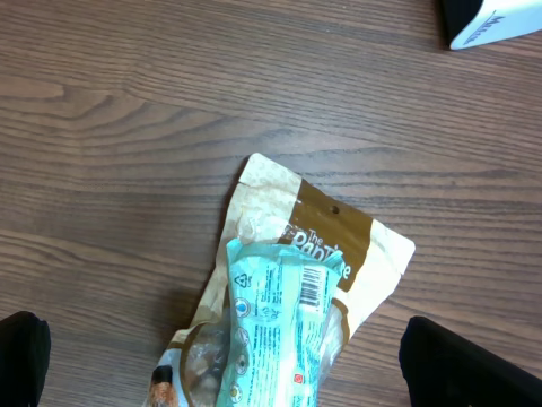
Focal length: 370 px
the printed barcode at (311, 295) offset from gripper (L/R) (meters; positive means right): +0.062
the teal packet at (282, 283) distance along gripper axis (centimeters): 12.5
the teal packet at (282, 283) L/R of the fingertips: right
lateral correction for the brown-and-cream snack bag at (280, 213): right
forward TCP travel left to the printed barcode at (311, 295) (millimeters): 120
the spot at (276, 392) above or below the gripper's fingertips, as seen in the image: below
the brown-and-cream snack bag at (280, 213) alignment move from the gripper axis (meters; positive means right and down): [+0.045, +0.048]
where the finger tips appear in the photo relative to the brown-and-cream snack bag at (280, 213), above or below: below
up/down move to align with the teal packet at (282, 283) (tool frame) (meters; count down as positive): +0.082
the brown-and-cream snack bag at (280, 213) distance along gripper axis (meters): 0.162
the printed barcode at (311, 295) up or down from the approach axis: down
